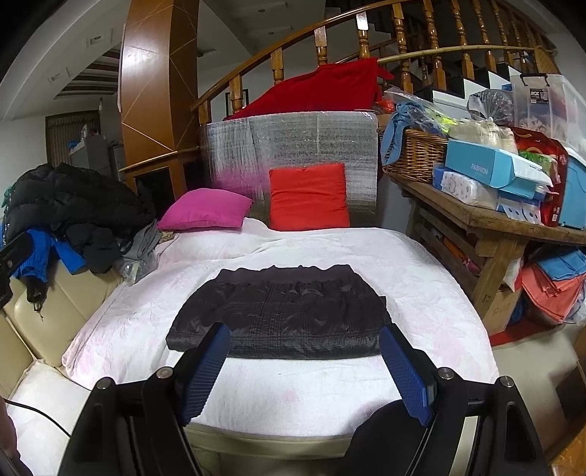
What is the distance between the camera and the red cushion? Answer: Looks like 115.0 centimetres.
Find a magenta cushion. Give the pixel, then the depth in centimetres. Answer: (206, 211), 91.8 centimetres
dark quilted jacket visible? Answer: yep
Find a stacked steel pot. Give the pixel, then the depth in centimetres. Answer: This image doesn't seem to have a stacked steel pot in it.
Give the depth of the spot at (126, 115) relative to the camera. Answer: The depth is 96.3 centimetres.
